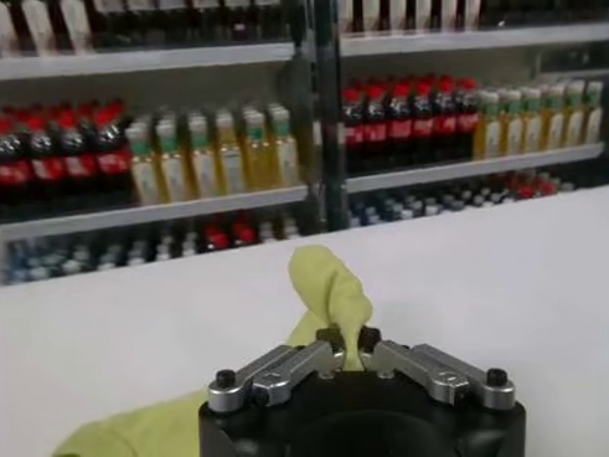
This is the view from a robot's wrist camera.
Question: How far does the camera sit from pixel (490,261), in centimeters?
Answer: Depth: 50.9 cm.

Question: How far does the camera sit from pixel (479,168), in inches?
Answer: Roughly 47.4 in from the viewpoint.

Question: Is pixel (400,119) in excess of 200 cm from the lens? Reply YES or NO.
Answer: NO.

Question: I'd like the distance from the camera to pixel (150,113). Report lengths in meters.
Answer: Pixel (150,113) sits about 1.199 m away.

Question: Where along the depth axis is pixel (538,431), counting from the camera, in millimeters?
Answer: Estimated at 279 mm.

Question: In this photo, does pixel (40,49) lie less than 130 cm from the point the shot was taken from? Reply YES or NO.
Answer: YES.

